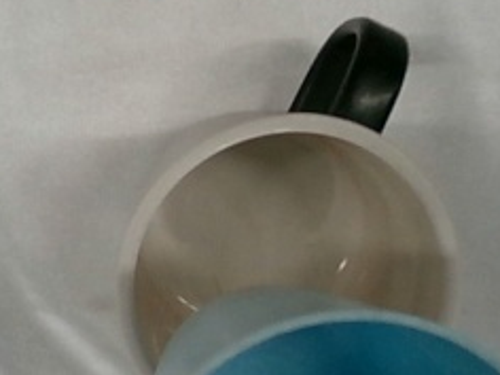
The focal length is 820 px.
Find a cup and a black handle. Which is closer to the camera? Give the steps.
Cup: pixel (297, 198), depth ≈ 29.3 cm
Black handle: pixel (359, 70), depth ≈ 25.9 cm
Depths: 25.9 < 29.3
Answer: black handle
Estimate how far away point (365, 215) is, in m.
0.293
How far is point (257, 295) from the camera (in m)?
0.199
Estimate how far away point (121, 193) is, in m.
0.299
